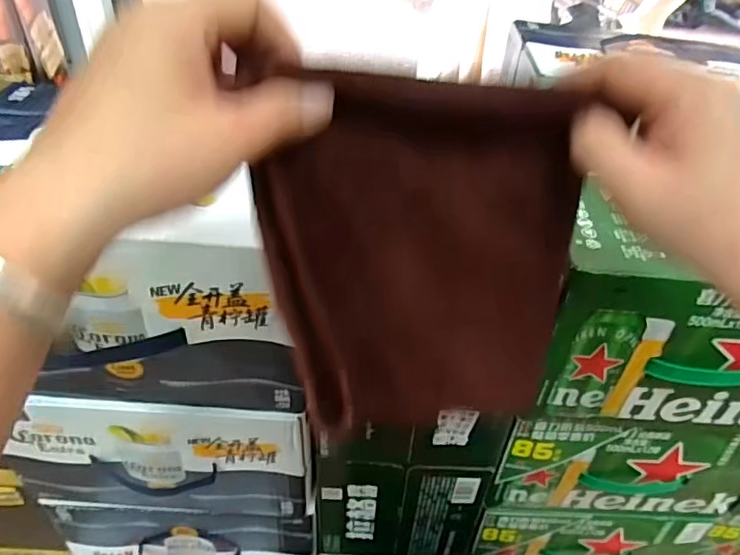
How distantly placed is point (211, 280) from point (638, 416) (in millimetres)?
366

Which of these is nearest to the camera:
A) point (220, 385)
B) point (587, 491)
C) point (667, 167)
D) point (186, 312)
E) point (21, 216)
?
point (21, 216)

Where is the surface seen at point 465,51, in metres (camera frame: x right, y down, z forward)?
(0.294, -0.690, 1.632)

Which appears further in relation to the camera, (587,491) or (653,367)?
(587,491)

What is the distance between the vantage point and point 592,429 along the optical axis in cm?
47.4

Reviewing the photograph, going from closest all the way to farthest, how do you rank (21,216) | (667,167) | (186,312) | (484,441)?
(21,216)
(667,167)
(186,312)
(484,441)

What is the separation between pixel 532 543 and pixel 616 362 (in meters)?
0.338

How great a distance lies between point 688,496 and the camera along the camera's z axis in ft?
1.818

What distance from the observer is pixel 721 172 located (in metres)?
0.200

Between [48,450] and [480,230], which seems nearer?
[480,230]

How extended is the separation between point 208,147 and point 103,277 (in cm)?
20.4

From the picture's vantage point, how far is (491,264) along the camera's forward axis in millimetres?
273

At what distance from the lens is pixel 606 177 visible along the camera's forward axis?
22.0cm

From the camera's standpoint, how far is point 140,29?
7.41 inches

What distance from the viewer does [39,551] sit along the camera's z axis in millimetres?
708

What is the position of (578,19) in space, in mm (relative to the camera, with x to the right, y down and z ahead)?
(638, -788, 1599)

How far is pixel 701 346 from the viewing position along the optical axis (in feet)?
1.261

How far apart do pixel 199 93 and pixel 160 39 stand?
20 millimetres

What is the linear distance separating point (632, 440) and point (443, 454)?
0.176 metres

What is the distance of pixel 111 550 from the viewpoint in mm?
653

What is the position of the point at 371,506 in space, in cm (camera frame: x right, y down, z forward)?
(0.3, 24.0, 57.2)

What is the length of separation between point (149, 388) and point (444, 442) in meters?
0.252

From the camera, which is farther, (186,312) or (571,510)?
(571,510)
